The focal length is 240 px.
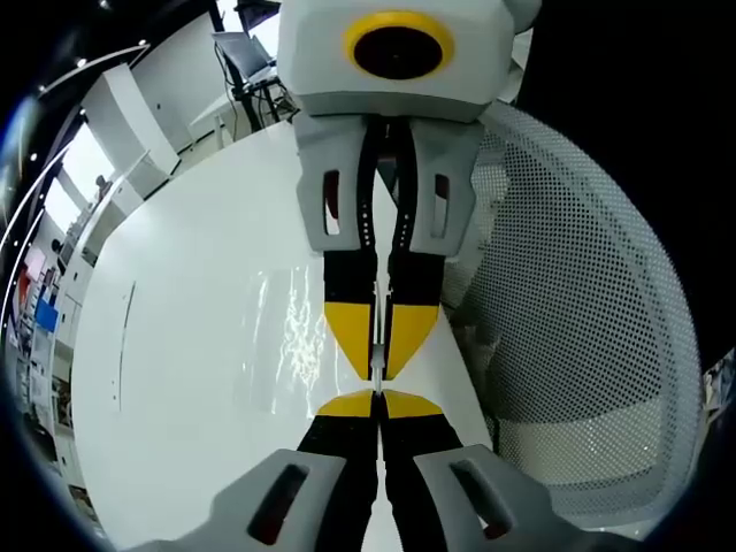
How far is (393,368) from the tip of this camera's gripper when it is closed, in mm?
14

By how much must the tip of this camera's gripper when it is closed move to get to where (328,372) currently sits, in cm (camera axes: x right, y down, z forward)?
(-4.1, 4.1, 9.4)

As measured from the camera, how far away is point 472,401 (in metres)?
0.183

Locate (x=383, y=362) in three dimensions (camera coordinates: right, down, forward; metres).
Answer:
(0.005, 0.044, 0.118)

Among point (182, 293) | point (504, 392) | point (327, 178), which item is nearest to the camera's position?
point (327, 178)

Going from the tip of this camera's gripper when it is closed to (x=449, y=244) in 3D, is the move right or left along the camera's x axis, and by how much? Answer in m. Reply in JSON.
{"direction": "right", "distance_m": 0.035}

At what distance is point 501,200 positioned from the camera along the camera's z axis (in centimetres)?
19.8

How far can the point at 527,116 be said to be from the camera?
0.145m

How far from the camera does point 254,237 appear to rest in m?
0.330

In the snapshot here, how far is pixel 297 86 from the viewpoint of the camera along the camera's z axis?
61 mm

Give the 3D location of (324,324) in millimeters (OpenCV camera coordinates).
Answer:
(-50, 50, 244)

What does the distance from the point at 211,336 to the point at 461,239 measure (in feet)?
1.007

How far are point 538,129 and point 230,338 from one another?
38.5 cm

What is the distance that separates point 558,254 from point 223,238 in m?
0.445

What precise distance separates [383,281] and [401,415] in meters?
0.186

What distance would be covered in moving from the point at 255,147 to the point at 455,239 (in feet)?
2.063

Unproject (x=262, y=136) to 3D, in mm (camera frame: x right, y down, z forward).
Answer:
(-317, -398, 559)

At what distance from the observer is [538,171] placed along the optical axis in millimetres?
155

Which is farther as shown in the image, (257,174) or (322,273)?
(257,174)

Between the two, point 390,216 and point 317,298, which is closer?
point 317,298

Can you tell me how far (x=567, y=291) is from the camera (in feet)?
0.485

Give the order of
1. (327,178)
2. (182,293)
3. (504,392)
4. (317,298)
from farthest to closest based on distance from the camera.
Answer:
(182,293) → (317,298) → (504,392) → (327,178)

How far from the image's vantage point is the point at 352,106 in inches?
3.02

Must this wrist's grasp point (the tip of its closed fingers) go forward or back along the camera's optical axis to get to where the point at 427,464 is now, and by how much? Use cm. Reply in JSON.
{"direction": "back", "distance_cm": 7.4}

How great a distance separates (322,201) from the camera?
0.318 ft

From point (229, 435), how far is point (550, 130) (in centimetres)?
42.3

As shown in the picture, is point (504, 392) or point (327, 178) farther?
point (504, 392)
